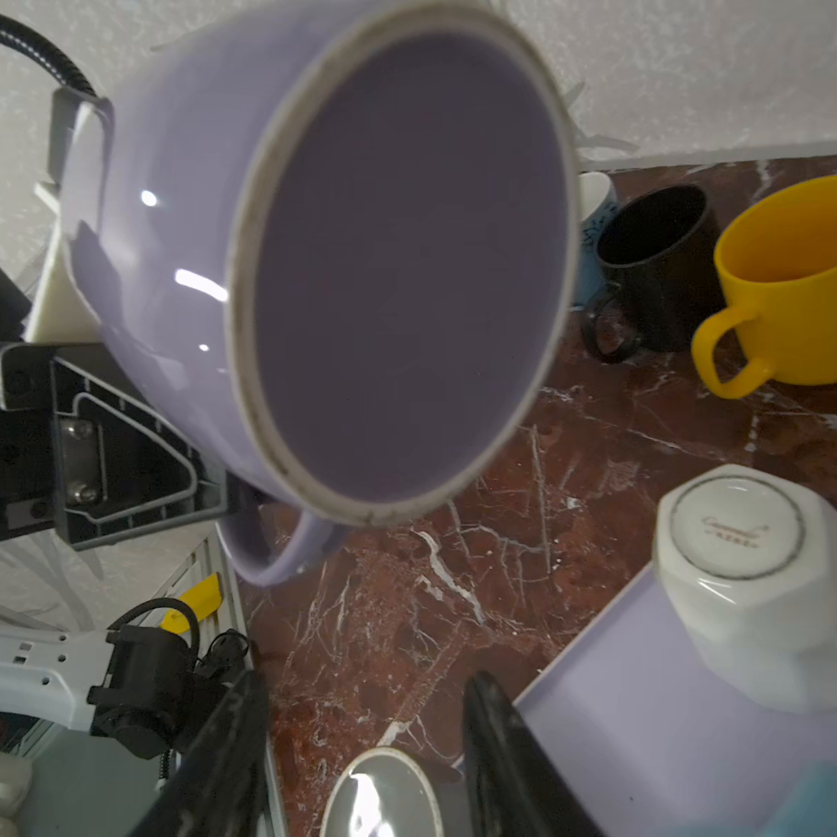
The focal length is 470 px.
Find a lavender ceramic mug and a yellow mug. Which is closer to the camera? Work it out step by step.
Lavender ceramic mug: pixel (229, 236), depth ≈ 5.5 cm
Yellow mug: pixel (815, 251), depth ≈ 31.0 cm
Comparison: 5.5 < 31.0
Closer to the camera: lavender ceramic mug
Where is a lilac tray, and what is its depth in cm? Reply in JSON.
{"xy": [665, 751], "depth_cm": 26.0}
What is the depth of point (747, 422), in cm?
33.0
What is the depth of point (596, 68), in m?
0.560
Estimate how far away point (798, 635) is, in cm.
18.3
